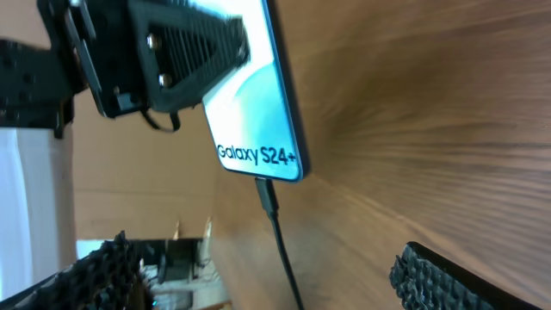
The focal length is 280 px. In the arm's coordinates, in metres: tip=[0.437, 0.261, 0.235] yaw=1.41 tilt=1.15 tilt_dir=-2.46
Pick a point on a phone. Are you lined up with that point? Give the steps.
Phone: pixel (250, 103)
Going straight down, the gripper lands at: (541, 236)
Gap right in the picture: about -0.035 m
Gap up in the picture: about 0.070 m
Picture right, in the arm's axes = (cos(yaw), sin(yaw)) = (cos(1.41), sin(1.41)) = (0.160, 0.987)
Picture up, in the arm's axes = (-sin(yaw), cos(yaw)) = (-0.987, 0.160)
Move = gap right * picture right + gap up * picture up = -0.035 * (0.160, 0.987) + 0.070 * (-0.987, 0.160) = (-0.075, -0.023) m
Goal = tip + move = (0.437, 0.261) + (-0.075, -0.023) = (0.362, 0.238) m
Length of the move = sqrt((-0.075)^2 + (-0.023)^2) = 0.078 m
Lined up (within 0.02 m)? 0.078 >= 0.02, so no
